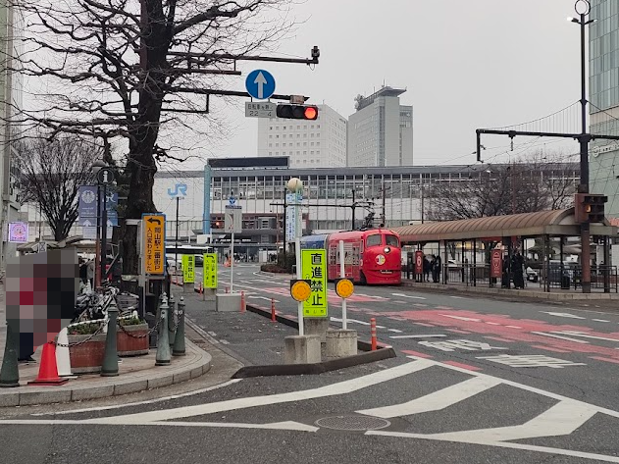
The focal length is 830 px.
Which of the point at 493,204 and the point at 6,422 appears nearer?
the point at 6,422

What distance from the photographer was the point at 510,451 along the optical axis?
7294 millimetres

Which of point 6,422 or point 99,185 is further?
point 99,185

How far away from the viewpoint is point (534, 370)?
12621 mm

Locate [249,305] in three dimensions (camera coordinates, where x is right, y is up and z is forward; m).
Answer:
(-2.02, -2.47, 28.04)

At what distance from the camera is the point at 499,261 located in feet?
133

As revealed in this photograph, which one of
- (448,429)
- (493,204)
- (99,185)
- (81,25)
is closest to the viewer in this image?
(448,429)

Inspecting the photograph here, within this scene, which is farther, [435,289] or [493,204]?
[493,204]

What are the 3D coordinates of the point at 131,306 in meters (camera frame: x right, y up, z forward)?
(-3.57, -1.49, 16.74)

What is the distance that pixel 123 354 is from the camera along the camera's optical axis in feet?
44.2

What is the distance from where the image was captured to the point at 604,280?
35.2 meters

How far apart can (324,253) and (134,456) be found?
7.13 meters

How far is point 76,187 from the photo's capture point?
53.3 m

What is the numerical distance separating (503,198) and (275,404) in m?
57.7

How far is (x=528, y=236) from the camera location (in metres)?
34.9

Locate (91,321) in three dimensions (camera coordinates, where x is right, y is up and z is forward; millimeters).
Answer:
(-3244, -1324, 12396)

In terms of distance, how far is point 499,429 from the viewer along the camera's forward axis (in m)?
8.28

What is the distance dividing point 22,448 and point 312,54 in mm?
11781

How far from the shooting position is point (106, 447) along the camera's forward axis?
24.4 feet

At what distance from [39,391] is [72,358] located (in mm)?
1676

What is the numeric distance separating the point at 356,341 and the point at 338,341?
66 centimetres

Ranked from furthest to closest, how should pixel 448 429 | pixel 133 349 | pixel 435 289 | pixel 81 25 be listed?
pixel 435 289 > pixel 81 25 > pixel 133 349 > pixel 448 429

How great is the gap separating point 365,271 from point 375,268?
28.2 inches
